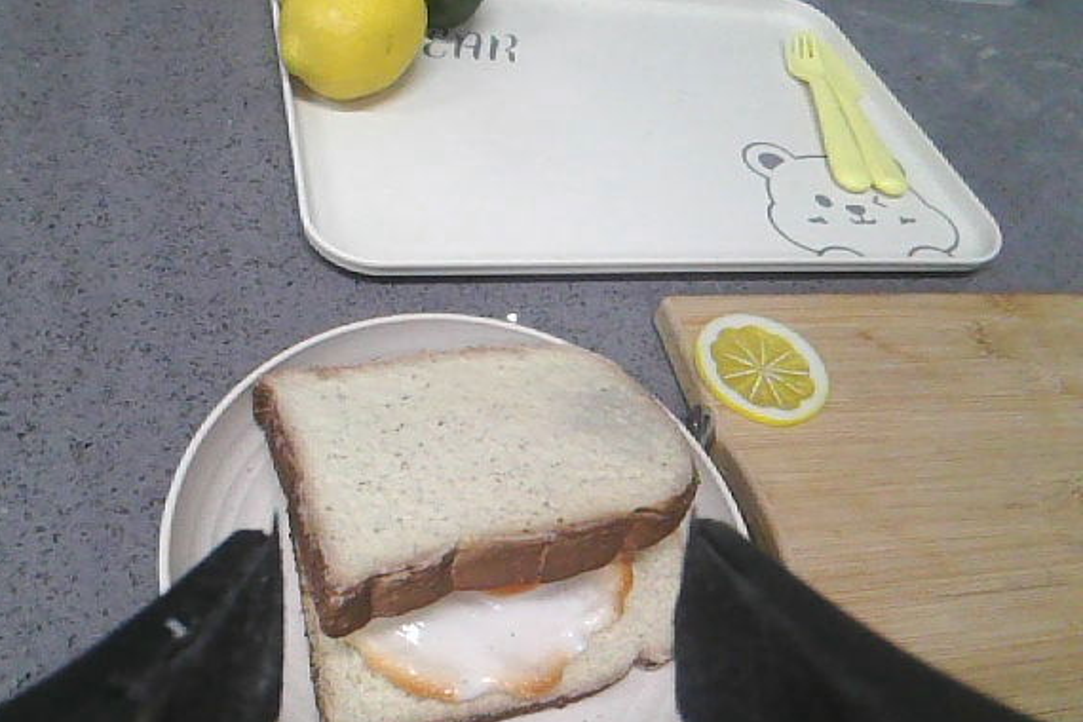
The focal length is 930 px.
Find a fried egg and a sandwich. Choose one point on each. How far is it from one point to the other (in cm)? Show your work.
Fried egg: pixel (498, 641), depth ~ 29.1 cm
Sandwich: pixel (489, 498), depth ~ 29.3 cm
Offset across the image ~ 4.4 cm
Depth offset = 29.3 - 29.1 = 0.2 cm
Total distance = sqrt(offset across the image**2 + depth offset**2) = sqrt(4.4**2 + 0.2**2) = 4.4 cm
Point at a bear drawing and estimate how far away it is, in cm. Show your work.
Position in the image: (827, 219)
Opposite edges: (765, 184), (951, 253)
Span in the image = sqrt((951 - 765)**2 + (253 - 184)**2) = 198 px
Actual span ~ 10.5 cm
Depth = focal length * actual span / span in the image = 930 * 10.5 / 198 = 49.3 cm
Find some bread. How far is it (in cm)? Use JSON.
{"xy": [439, 474], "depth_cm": 29.8}
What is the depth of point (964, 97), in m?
0.639
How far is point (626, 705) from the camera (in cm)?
30.7
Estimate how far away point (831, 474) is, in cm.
37.1
